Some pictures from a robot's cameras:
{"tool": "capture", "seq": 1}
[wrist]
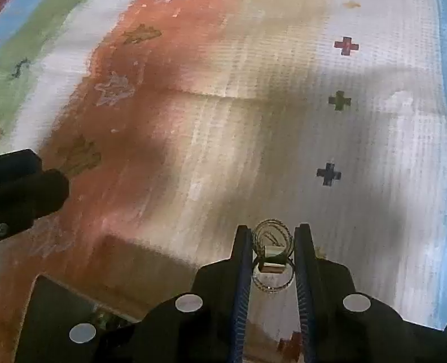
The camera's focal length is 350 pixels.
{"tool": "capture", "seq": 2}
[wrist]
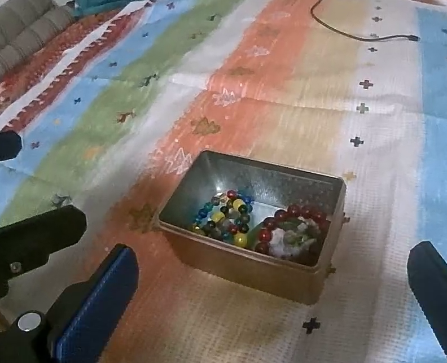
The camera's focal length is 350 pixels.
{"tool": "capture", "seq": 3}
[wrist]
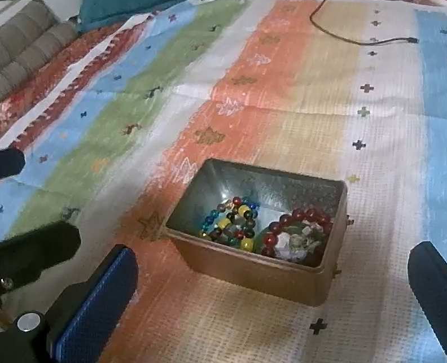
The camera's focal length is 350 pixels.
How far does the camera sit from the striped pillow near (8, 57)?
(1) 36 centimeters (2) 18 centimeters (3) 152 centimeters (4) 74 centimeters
(4)
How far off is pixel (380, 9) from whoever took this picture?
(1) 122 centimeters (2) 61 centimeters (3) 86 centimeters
(2)
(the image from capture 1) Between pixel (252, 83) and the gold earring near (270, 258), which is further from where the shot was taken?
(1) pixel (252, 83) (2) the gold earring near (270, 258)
(1)
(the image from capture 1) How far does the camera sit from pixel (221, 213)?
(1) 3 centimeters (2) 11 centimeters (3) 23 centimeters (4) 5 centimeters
(3)
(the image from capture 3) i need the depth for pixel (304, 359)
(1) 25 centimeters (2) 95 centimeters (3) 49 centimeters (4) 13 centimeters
(1)
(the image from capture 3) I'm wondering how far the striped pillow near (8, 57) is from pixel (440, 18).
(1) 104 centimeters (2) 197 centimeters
(1)
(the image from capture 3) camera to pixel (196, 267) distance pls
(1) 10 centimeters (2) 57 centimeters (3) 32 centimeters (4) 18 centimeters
(3)
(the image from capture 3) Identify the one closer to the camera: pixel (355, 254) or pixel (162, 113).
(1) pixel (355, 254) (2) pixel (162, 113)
(1)
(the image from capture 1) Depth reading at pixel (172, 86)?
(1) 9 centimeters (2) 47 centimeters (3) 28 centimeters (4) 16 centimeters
(3)
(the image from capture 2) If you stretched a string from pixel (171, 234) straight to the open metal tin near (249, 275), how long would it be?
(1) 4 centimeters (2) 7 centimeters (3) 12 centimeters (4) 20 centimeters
(2)
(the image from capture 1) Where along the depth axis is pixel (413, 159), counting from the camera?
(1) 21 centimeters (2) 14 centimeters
(1)
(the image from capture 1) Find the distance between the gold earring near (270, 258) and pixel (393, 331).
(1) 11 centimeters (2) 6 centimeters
(2)
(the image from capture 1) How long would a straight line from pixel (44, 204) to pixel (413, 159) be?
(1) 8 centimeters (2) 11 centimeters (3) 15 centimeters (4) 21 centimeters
(4)
